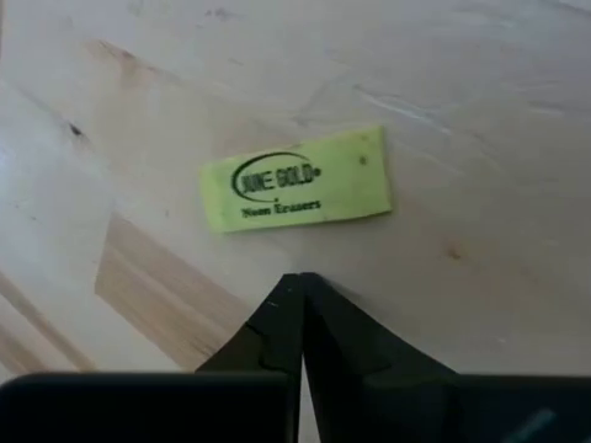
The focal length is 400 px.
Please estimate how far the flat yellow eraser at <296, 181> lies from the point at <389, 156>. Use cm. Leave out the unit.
2.2

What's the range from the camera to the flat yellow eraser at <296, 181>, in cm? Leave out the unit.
9.3

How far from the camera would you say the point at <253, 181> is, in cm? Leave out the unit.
9.7

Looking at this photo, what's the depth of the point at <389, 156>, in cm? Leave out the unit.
8.4

